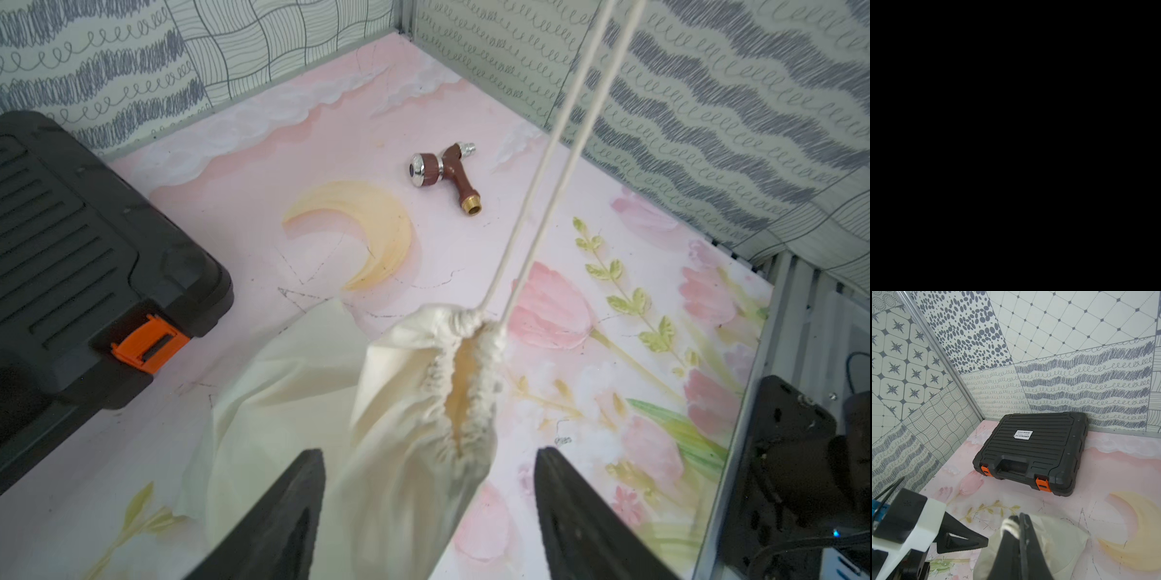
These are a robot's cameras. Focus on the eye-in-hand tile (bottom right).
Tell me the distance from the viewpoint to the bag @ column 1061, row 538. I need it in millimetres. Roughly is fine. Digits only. 394
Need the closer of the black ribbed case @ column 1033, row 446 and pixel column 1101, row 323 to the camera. pixel column 1101, row 323
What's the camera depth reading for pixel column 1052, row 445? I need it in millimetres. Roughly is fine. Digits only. 504
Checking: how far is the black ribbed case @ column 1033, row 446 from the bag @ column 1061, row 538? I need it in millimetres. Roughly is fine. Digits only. 248
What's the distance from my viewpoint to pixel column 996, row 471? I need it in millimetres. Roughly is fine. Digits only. 552
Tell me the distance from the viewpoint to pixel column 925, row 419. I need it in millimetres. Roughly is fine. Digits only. 776
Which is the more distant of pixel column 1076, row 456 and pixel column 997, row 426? pixel column 997, row 426
